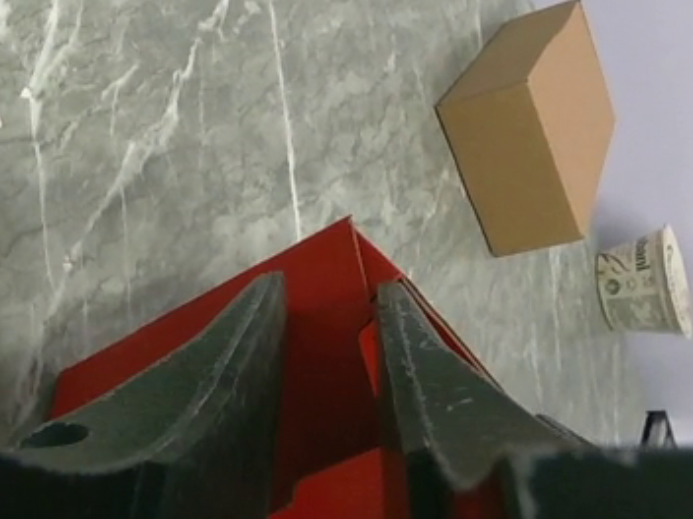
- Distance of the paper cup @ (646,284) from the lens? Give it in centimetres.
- 58.7 cm
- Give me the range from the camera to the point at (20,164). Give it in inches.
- 7.2 in
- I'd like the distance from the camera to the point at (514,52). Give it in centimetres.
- 43.5 cm
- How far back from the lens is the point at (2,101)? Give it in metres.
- 0.181 m
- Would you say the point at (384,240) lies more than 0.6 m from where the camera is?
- no
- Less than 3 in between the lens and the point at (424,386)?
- no
